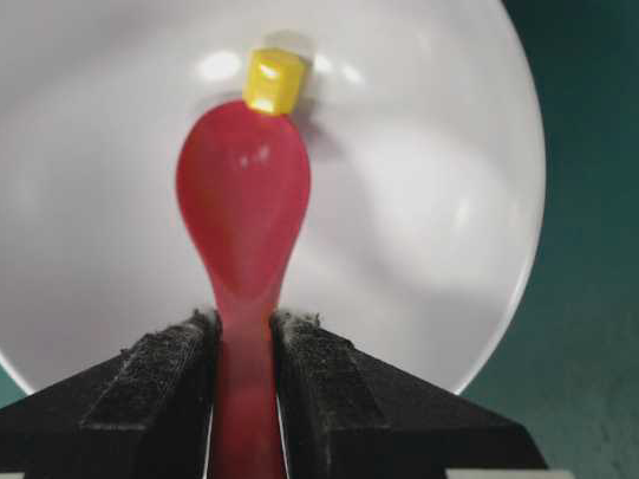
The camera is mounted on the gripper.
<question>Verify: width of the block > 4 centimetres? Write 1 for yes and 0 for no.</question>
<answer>0</answer>
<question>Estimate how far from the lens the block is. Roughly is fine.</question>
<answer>20 centimetres</answer>
